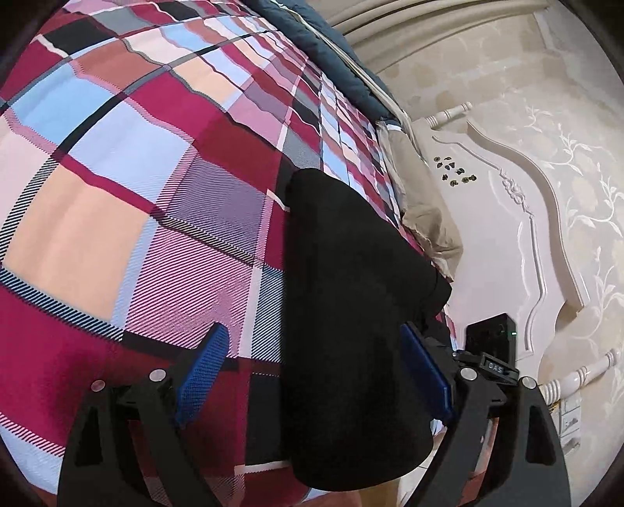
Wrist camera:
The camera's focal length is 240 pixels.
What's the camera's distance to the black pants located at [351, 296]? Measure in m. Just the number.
0.150
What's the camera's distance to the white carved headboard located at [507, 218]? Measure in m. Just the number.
0.672
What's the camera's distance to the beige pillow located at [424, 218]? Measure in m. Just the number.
0.539
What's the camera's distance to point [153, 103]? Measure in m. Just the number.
0.102
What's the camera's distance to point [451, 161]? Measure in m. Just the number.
0.945
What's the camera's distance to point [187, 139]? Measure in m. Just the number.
0.121
